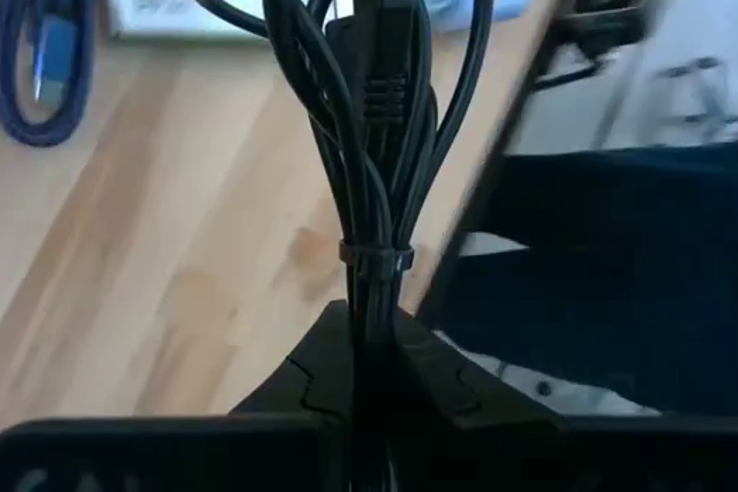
Input: Guess how far the plug is from the lens. Answer in mm. Use a full sentence.
Output: Measured from the camera, the plug is 149 millimeters away.
